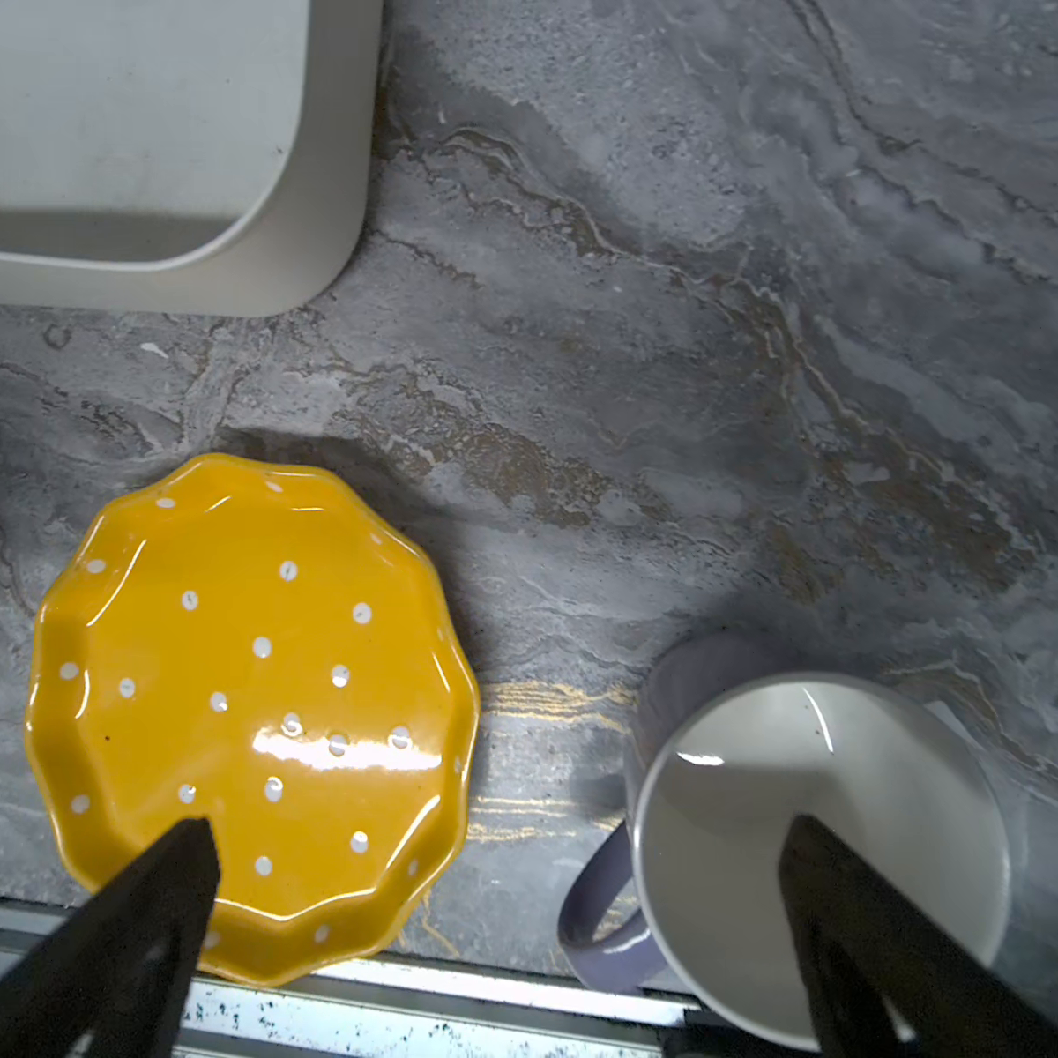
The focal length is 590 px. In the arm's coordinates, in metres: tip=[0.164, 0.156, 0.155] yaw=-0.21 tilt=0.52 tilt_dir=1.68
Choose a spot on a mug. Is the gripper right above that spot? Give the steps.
Mug: pixel (765, 743)
Spot straight below the gripper: (554, 655)
Gap right in the picture ≈ 0.082 m
Gap up in the picture ≈ -0.029 m
Picture right, in the arm's axes = (cos(yaw), sin(yaw)) = (cos(-0.21), sin(-0.21)) = (0.978, -0.208)
Picture up, in the arm's axes = (-sin(yaw), cos(yaw)) = (0.208, 0.978)
Move = gap right * picture right + gap up * picture up = 0.082 * (0.978, -0.208) + (-0.029) * (0.208, 0.978) = (0.074, -0.045) m
Target = tip + move = (0.164, 0.156) + (0.074, -0.045) = (0.238, 0.111) m
Length of the move = sqrt(0.074^2 + (-0.045)^2) = 0.087 m
Lined up (within 0.02 m)? 0.087 >= 0.02, so no
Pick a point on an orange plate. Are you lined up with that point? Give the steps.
Orange plate: pixel (254, 681)
Spot straight below the gripper: (554, 655)
Gap right in the picture ≈ -0.126 m
Gap up in the picture ≈ -0.012 m
Picture right, in the arm's axes = (cos(yaw), sin(yaw)) = (cos(-0.21), sin(-0.21)) = (0.978, -0.208)
Picture up, in the arm's axes = (-sin(yaw), cos(yaw)) = (0.208, 0.978)
Move = gap right * picture right + gap up * picture up = -0.126 * (0.978, -0.208) + (-0.012) * (0.208, 0.978) = (-0.126, 0.014) m
Target = tip + move = (0.164, 0.156) + (-0.126, 0.014) = (0.038, 0.170) m
Length of the move = sqrt((-0.126)^2 + 0.014^2) = 0.127 m
Lined up (within 0.02 m)? 0.127 >= 0.02, so no
